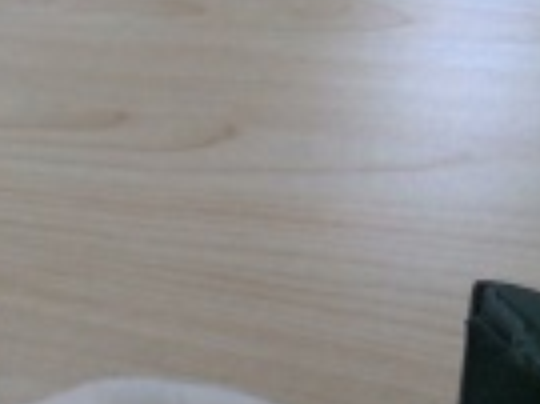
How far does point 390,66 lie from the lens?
0.916 ft

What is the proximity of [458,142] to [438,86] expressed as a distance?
2.4 cm

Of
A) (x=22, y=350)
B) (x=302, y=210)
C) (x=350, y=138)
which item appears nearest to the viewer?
(x=22, y=350)

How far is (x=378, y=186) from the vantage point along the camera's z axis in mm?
243

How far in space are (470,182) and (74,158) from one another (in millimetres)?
110

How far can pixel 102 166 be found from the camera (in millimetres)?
246

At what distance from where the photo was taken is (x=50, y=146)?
9.89 inches

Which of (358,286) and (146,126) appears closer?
(358,286)

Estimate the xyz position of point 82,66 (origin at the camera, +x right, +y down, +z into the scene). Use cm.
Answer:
(-6.0, -4.3, 27.8)

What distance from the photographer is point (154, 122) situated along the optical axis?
10.21 inches

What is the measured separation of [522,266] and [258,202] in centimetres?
6.9

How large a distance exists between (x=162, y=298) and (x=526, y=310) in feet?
0.429

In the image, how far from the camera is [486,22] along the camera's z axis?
0.296m

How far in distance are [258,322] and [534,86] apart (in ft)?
0.390

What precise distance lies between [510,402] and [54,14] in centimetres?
24.3

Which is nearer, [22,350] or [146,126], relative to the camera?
[22,350]

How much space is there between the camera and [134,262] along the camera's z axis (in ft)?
0.727

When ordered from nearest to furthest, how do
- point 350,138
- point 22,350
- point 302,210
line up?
1. point 22,350
2. point 302,210
3. point 350,138

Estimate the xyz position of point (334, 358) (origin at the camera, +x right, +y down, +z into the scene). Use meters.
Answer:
(0.014, 0.037, 0.204)

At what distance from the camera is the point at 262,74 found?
276mm

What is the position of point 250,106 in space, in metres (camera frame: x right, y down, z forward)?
(-0.007, -0.028, 0.265)

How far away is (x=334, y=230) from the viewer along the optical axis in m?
0.232
